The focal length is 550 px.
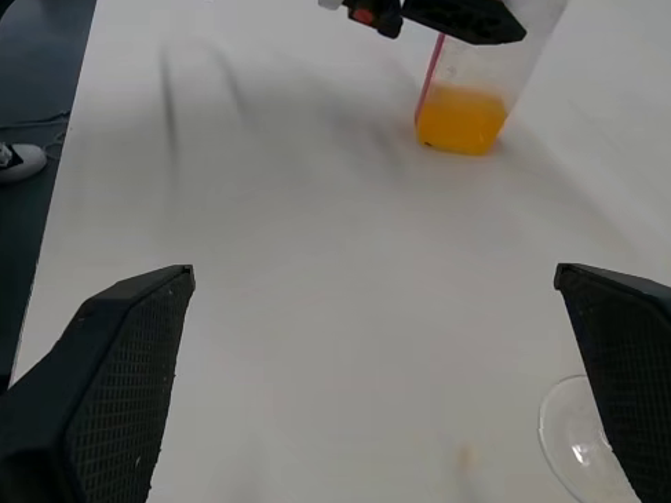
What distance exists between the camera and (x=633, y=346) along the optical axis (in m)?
0.082

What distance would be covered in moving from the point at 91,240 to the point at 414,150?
215 mm

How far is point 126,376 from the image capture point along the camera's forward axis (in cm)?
7.1

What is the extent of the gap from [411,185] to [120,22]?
0.298 meters

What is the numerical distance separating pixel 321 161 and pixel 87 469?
1.005 ft

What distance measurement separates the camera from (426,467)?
0.737ft

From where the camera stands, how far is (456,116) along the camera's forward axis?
367mm

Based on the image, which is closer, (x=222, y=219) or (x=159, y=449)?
(x=159, y=449)

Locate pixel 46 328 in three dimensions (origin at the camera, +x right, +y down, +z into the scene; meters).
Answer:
(-0.134, 0.036, 0.248)

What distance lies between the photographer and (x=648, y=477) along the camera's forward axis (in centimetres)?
7.9

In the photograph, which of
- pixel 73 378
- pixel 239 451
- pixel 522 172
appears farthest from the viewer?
pixel 522 172

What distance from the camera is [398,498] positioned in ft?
0.705

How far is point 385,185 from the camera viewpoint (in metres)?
0.347

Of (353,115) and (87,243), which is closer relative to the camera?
(87,243)

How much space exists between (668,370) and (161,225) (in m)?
0.269

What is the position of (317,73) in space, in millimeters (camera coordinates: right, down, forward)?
(-15, -144, 434)

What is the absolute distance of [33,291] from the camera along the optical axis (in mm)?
263

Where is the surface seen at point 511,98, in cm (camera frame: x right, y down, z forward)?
(11.8, -10.2, 36.1)

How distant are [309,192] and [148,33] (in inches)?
9.20

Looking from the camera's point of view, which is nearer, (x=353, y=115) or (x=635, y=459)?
(x=635, y=459)

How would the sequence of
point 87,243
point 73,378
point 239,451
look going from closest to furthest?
point 73,378, point 239,451, point 87,243

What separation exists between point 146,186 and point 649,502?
0.298 meters

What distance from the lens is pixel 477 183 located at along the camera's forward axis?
35.8cm
